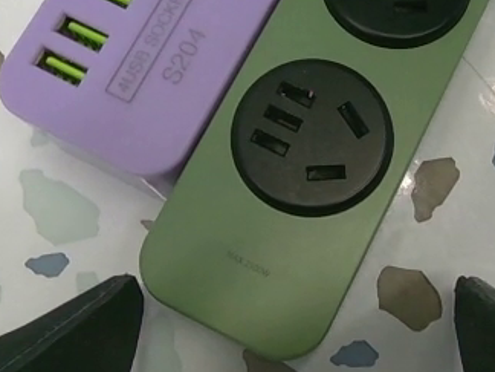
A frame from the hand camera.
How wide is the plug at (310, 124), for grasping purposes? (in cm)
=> approx. 3.6 centimetres
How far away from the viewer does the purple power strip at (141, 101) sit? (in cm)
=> approx. 13.6 centimetres
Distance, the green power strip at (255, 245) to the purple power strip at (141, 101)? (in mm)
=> approx. 42 millimetres
